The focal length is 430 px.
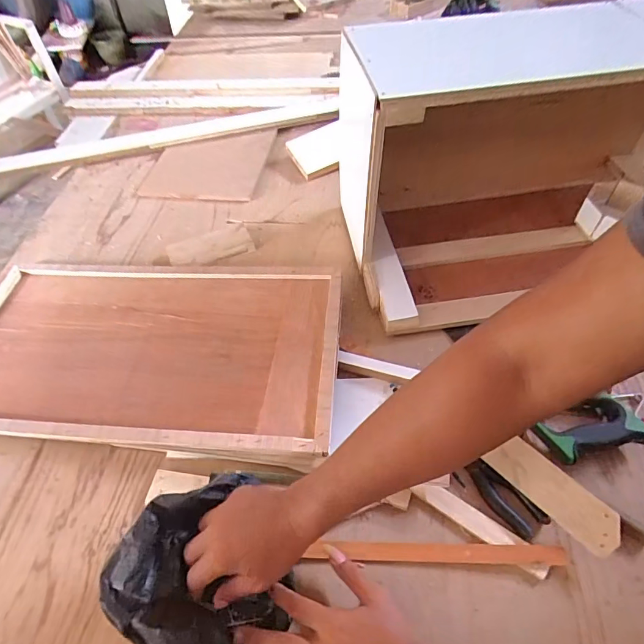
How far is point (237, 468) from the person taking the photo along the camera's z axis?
55.3 centimetres

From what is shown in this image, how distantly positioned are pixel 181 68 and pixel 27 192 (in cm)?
115.0

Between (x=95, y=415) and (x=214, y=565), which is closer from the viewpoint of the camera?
(x=214, y=565)

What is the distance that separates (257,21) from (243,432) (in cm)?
149.3

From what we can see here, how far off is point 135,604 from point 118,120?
3.777ft

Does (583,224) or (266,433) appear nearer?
(266,433)

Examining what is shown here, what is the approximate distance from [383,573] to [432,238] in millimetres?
669

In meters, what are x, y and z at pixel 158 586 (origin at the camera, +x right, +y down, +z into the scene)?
(-0.160, 0.259, 0.399)

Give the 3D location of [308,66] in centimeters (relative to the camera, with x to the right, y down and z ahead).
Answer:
(-4.0, -73.7, 133.6)

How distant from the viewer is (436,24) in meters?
0.701

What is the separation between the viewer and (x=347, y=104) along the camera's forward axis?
94.3 cm

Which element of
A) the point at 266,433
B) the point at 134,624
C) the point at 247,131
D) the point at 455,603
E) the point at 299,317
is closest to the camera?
the point at 134,624

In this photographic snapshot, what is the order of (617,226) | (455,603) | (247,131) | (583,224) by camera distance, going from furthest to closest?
1. (247,131)
2. (583,224)
3. (455,603)
4. (617,226)

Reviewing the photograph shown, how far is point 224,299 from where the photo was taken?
0.716 m

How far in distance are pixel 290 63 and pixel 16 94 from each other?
5.267ft

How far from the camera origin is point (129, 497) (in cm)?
53.7

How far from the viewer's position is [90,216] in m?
0.895

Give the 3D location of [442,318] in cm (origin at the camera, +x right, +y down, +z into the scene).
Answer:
(18.3, -0.2, 67.0)

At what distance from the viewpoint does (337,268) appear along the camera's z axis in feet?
2.412

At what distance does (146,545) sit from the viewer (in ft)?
1.343

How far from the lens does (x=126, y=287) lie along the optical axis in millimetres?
751

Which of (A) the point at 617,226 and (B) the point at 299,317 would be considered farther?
(B) the point at 299,317

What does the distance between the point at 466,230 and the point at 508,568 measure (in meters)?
0.658
